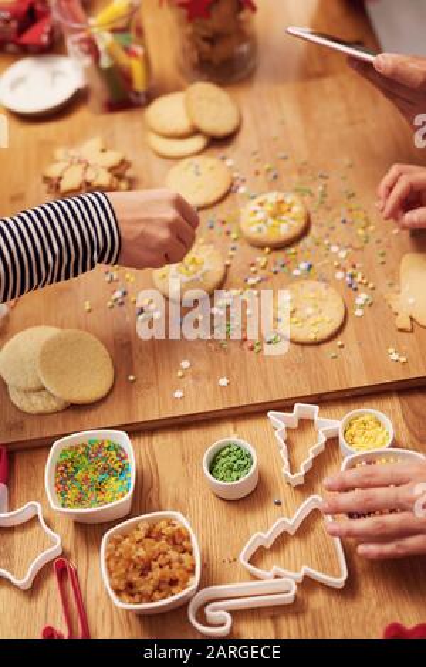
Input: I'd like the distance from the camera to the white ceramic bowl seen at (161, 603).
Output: Roughly 962 millimetres.
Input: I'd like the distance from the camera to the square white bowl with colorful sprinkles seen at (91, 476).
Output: Roughly 1050 millimetres.
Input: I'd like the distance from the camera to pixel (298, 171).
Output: Roughly 1279 millimetres.
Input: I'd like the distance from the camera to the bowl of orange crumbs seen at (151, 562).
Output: Roughly 979 millimetres.
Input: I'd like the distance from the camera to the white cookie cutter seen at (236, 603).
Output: Roughly 974 millimetres.
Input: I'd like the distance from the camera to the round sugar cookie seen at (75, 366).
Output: Roughly 1126 millimetres.
